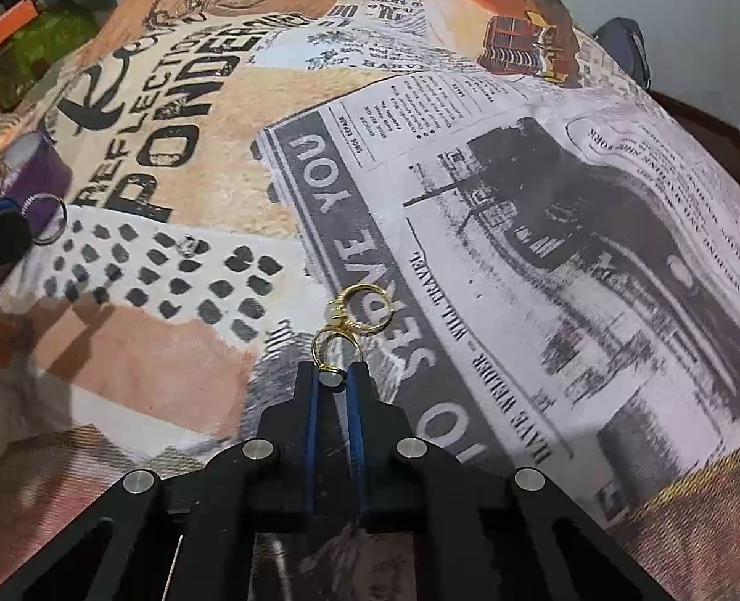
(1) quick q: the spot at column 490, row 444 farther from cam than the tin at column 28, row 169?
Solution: No.
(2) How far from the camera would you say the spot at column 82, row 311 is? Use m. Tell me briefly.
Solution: Approximately 0.13 meters.
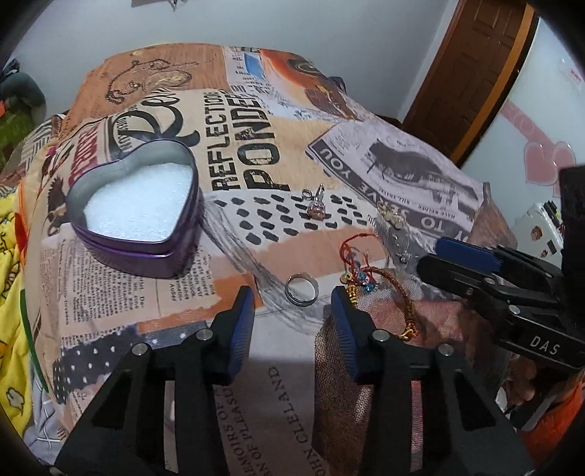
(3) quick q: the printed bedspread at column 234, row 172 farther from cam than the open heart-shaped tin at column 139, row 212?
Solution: Yes.
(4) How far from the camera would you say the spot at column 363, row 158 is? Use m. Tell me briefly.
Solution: Approximately 0.26 meters.
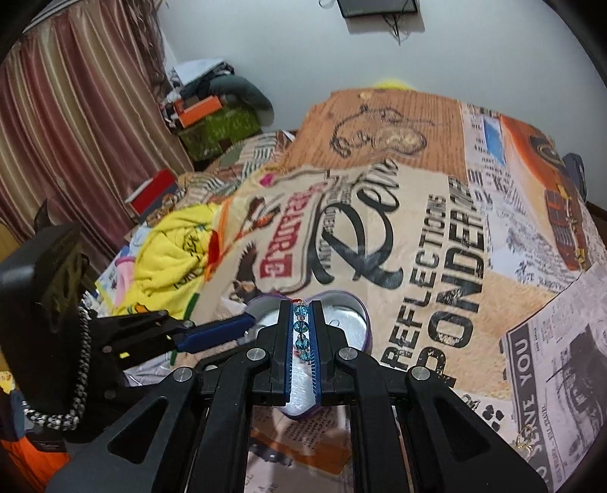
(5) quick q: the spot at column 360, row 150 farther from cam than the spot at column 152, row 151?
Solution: No.
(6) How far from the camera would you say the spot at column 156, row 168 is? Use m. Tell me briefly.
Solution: Approximately 1.48 meters.
